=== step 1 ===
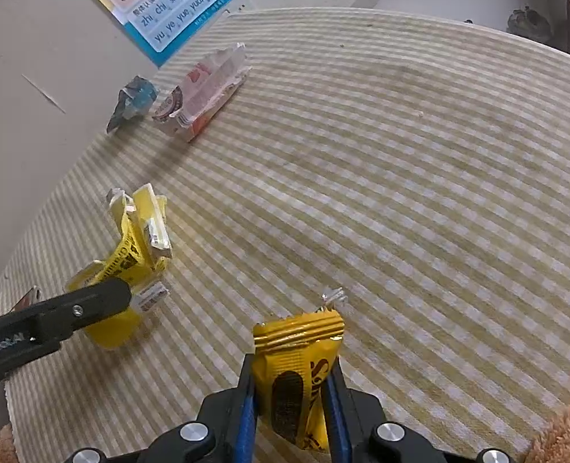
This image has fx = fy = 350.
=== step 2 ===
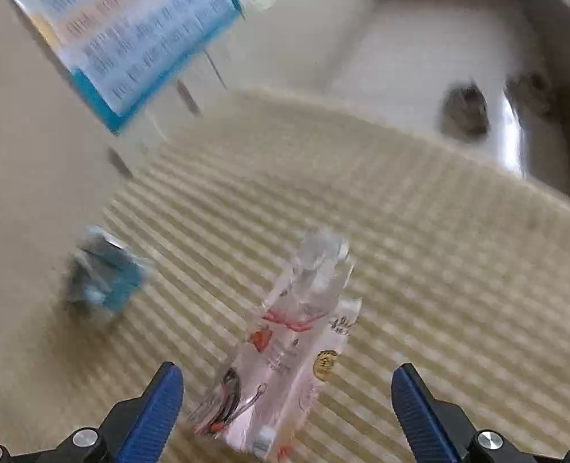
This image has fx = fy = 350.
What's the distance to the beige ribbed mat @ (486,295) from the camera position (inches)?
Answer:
6.0 inches
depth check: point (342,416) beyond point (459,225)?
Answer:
No
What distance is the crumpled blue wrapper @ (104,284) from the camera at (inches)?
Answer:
7.1 inches
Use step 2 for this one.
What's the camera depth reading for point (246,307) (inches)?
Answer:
7.3 inches
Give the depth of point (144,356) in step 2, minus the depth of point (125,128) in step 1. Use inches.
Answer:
-7.8 inches
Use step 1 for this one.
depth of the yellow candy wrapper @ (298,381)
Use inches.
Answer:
3.8 inches
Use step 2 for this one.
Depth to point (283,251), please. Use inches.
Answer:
7.8 inches
